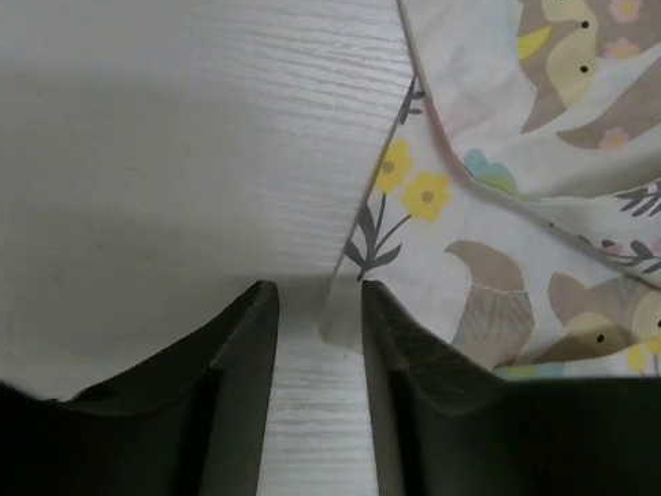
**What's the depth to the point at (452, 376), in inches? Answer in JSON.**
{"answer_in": 3.1}

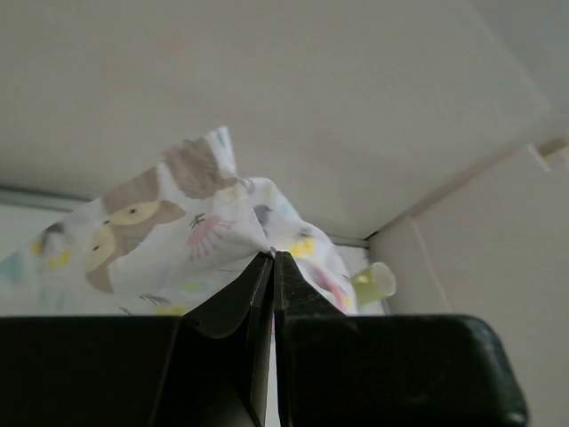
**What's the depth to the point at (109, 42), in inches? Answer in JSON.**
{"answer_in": 14.2}

